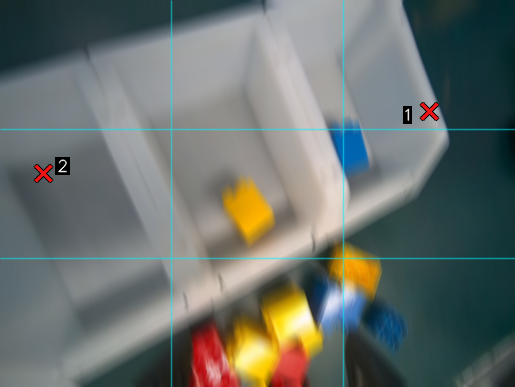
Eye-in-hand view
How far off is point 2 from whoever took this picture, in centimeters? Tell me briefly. Maybe 19.8 centimetres.
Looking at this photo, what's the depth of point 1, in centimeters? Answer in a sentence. It's 18.6 centimetres away.
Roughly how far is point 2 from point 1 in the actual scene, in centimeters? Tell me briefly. About 34.0 centimetres apart.
